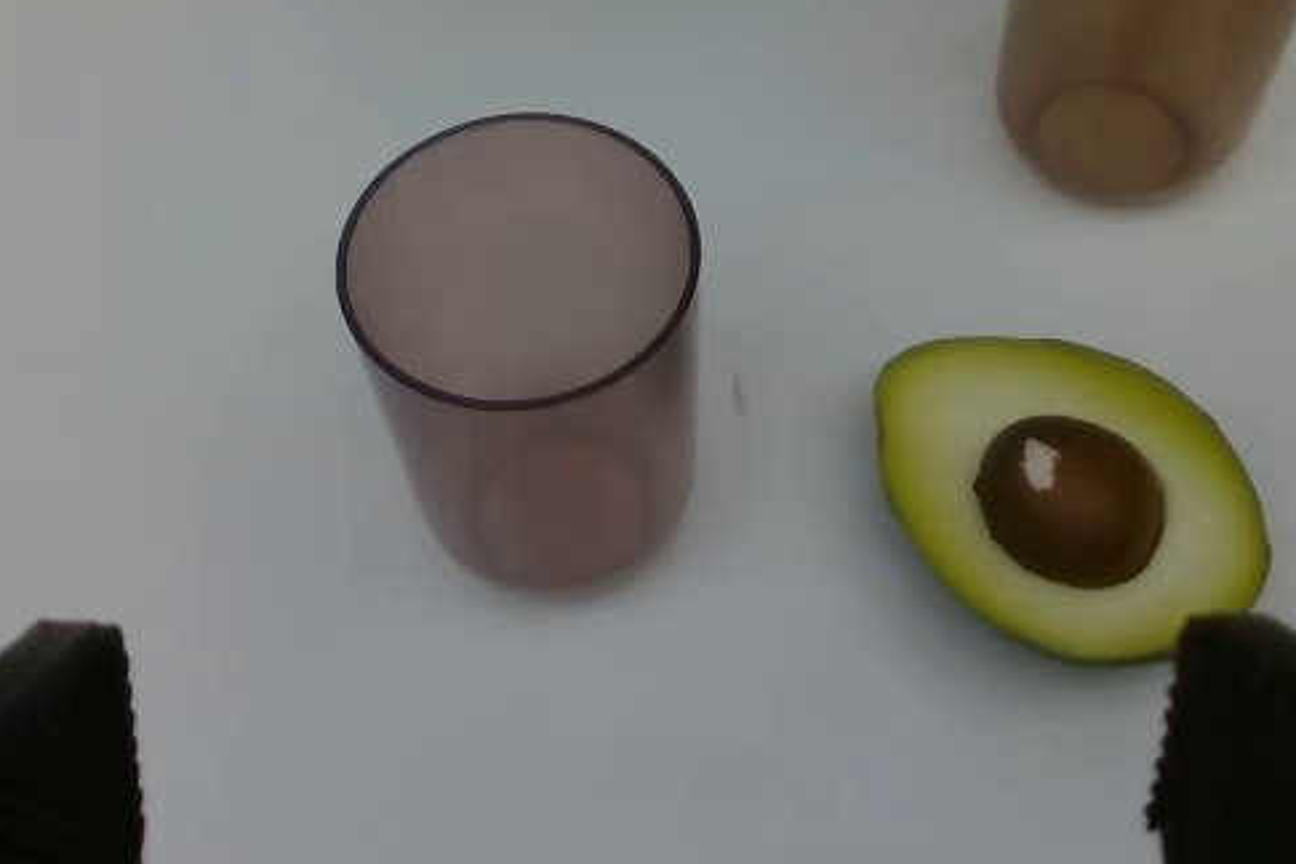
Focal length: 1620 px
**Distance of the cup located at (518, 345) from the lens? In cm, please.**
39.5 cm

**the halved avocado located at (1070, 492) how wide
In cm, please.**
7.6 cm

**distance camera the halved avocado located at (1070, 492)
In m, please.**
0.341 m

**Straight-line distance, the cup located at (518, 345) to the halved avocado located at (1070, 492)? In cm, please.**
13.3 cm

